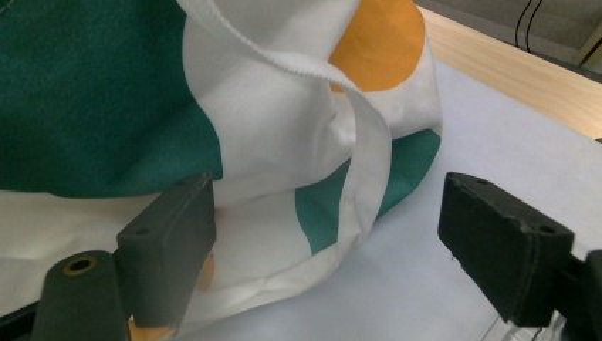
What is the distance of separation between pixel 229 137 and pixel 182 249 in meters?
0.081

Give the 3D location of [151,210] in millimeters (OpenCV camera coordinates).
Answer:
(-36, 10, 73)

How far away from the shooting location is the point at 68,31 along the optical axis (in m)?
0.097

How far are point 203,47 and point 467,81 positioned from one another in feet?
0.931

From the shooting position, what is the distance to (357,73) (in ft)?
0.629

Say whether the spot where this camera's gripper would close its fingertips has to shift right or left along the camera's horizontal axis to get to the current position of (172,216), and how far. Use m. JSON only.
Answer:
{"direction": "left", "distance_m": 0.038}

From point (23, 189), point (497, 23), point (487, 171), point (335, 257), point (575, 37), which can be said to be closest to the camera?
point (23, 189)

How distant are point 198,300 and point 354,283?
10.6cm

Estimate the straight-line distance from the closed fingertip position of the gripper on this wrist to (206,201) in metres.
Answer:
0.043

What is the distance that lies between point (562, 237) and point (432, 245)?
174 millimetres

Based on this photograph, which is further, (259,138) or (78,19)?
(259,138)

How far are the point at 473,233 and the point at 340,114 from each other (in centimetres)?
11.0

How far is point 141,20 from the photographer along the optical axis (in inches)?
4.24

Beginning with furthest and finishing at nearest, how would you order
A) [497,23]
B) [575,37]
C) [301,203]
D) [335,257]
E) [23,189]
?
[497,23] → [575,37] → [301,203] → [335,257] → [23,189]

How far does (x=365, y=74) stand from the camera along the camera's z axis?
0.192m

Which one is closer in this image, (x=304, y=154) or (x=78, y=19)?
(x=78, y=19)

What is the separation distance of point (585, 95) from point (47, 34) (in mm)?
427

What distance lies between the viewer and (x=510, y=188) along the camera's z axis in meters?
0.246

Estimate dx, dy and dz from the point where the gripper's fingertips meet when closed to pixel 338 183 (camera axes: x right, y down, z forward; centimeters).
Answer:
(1.7, 0.3, 9.6)

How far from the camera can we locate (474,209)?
81 millimetres

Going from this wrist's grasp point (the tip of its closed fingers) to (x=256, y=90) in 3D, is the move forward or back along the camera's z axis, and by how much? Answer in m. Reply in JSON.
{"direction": "forward", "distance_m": 0.030}

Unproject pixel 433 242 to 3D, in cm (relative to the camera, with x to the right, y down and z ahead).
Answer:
(9.9, 5.4, 22.8)

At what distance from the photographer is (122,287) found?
0.211ft

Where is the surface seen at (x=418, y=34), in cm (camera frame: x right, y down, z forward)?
(7.8, -9.0, 20.4)

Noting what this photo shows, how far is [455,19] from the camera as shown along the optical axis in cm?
142.6

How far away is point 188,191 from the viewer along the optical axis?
0.271ft

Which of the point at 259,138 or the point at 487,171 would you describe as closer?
the point at 259,138
